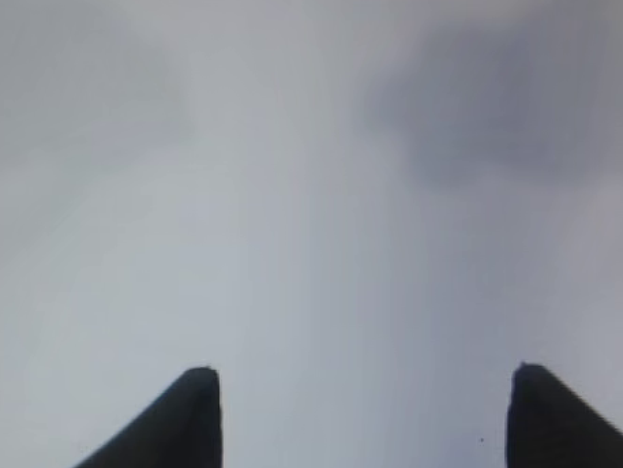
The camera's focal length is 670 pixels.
Tell me the distance from the viewpoint to point column 146, row 362.
~26.7 cm

How far away from the viewer does point column 375, row 296 sit?
~26.7 cm

Measure point column 457, row 62 to point column 291, row 160, straight line.
~7.5 cm

Please estimate how far point column 375, row 296 lies from point column 146, row 362.
~9.3 cm

Where along the depth axis is point column 397, row 262, counting from the camera?
~26.6 cm

Has point column 479, row 49 got more than 12 cm of space between it and the camera? Write 1 for yes and 0 for no.
1

how far away is point column 316, row 292 from the camera in this shot
~26.6 cm

